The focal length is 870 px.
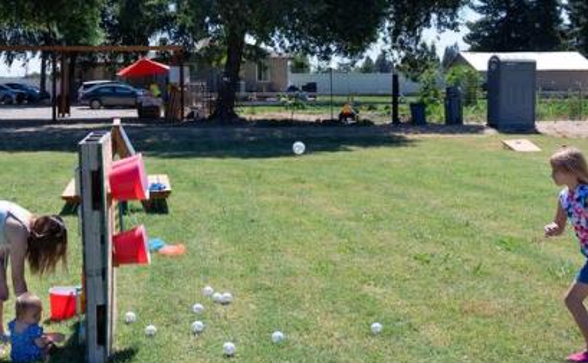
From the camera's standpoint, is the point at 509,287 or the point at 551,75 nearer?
the point at 509,287

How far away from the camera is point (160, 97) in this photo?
3624cm

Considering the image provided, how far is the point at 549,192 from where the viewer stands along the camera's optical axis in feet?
45.7

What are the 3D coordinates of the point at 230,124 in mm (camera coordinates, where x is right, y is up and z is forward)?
(-2192, 1966, 30023)

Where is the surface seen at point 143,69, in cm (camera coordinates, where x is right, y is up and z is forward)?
(-666, 491, 3792)

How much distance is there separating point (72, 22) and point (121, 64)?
46.8 ft

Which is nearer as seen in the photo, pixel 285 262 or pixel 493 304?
pixel 493 304

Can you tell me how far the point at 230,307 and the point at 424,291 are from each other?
1.71 m

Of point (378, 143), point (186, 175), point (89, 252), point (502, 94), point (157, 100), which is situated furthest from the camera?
point (157, 100)

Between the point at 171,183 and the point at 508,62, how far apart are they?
1682 centimetres

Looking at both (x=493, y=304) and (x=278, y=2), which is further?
(x=278, y=2)

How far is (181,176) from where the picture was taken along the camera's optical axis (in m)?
15.7

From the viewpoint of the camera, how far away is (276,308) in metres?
7.03

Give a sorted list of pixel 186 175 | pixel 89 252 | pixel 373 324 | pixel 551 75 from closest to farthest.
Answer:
pixel 89 252, pixel 373 324, pixel 186 175, pixel 551 75

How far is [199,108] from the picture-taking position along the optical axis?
34.9 meters

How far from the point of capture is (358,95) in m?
58.4

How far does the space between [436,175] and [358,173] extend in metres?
1.40

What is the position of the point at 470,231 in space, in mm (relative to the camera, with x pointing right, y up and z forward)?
(2032, -557, 10421)

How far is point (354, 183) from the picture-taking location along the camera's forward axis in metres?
14.9

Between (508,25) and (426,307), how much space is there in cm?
7726

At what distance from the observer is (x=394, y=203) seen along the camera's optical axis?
12605mm

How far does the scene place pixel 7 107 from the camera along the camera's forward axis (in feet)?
167

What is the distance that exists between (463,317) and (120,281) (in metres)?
2.98
